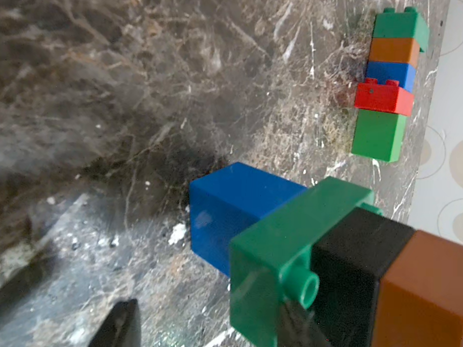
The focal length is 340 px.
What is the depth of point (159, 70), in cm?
12.0
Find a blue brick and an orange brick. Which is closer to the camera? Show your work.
Blue brick: at (234, 196), depth ~ 13.0 cm
Orange brick: at (387, 50), depth ~ 28.4 cm
Depths: 13.0 < 28.4
Closer: blue brick
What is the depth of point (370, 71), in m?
0.293
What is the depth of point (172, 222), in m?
0.139
